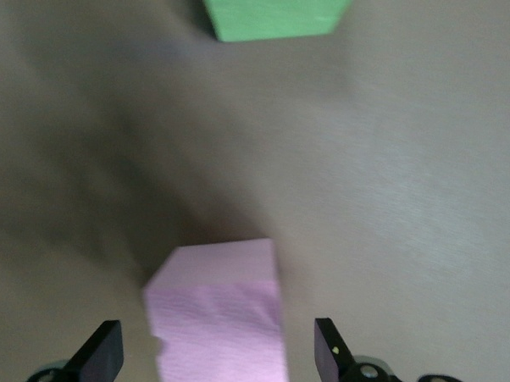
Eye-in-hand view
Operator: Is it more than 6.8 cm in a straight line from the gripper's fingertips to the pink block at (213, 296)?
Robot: No.
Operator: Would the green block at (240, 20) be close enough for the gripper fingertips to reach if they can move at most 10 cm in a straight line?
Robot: No.
